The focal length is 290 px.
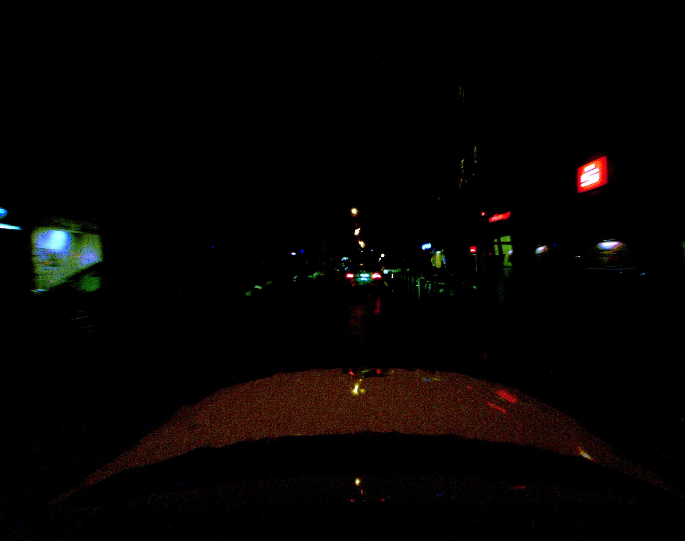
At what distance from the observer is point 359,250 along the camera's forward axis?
16.5m

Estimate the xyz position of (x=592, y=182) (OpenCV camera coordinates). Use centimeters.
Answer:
(766, -265, 819)

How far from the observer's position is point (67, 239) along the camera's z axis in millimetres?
10207

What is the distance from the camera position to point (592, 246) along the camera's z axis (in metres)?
11.0

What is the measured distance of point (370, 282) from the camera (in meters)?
16.4

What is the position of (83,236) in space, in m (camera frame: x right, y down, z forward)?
(-8.96, -1.20, 10.59)

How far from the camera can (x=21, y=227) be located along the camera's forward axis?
26.8 ft

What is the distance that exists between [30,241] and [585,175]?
16188 mm

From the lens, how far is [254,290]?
47.6 ft

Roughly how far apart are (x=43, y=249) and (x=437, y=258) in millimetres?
39171

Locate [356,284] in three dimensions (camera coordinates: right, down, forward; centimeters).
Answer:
(88, 75, 1646)

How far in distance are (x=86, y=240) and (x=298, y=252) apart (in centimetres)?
2993

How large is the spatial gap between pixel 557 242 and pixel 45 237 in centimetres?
1714

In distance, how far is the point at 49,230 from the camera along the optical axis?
9528mm

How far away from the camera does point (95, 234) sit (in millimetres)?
10654

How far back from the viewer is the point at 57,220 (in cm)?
899

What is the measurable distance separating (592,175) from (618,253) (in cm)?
447
